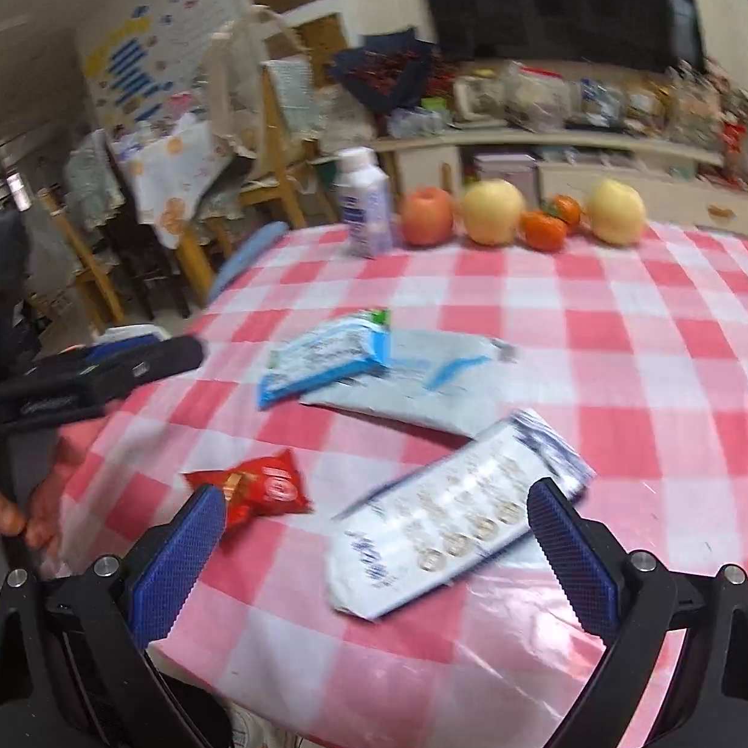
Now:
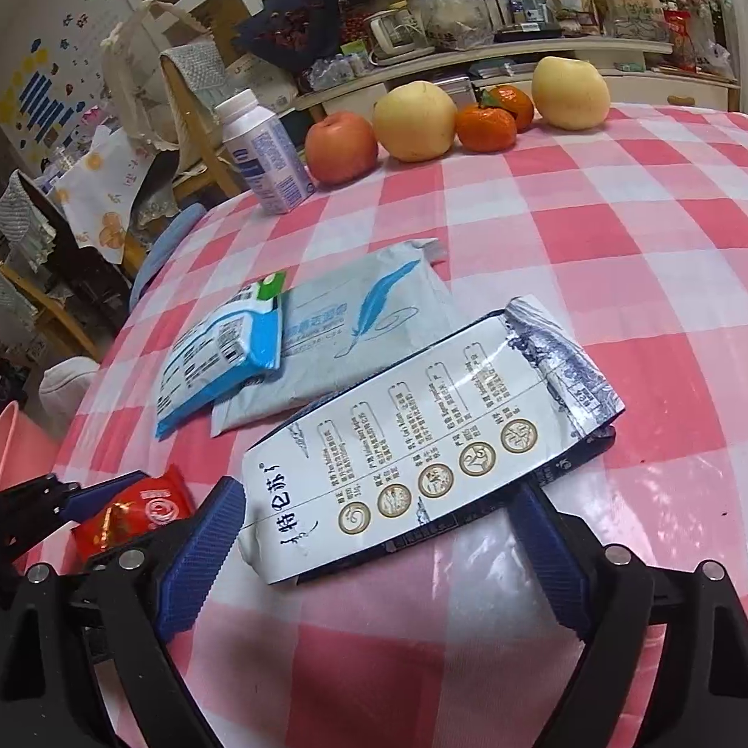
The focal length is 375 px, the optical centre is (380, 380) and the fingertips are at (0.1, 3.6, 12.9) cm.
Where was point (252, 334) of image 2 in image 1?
[373, 343]
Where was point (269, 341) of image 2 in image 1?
[384, 353]
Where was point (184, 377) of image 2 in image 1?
[304, 361]
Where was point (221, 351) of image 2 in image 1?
[347, 348]
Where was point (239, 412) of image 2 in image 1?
[328, 399]
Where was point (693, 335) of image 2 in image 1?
[653, 410]
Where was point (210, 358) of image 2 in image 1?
[337, 351]
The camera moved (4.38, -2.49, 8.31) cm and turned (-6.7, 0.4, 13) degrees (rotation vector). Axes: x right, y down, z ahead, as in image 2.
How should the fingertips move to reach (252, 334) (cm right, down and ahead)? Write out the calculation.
Match in image 1: (373, 343)
Lens distortion: small
Corrected for the turn = (373, 343) rotated by (6.7, -0.4, -13) degrees = (357, 301)
Parallax in x = 357 − 252 = 105 px
Pixels from centre = 357 − 380 = -23 px
Depth = (focal length × move right − pixels from centre × move ahead) ÷ parallax = (375 × 4.38 − (-23) × 8.31) ÷ 105 = (1642.5 − (-191.13)) ÷ 105 = 1833.63 ÷ 105 = 17.5 cm
Right of the camera ≈ -6.2 cm
Down from the camera ≈ -2.2 cm
Offset = (right, down, depth) − fingertips = (-6.2, -2.2, 17.5) − (0.1, 3.6, 12.9) = (-6.3, -5.8, 4.6) cm
Would the fingertips close on that exact spot? no
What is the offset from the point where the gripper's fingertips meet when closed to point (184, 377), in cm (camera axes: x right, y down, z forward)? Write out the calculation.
Match in image 1: (304, 361)
Lens distortion: too large to triangulate
Estimated depth ≈ 19.3 cm
Right of the camera ≈ -11.2 cm
Down from the camera ≈ -0.2 cm
Offset = (right, down, depth) − fingertips = (-11.2, -0.2, 19.3) − (0.1, 3.6, 12.9) = (-11.3, -3.8, 6.4) cm
Would the fingertips close on that exact spot? no
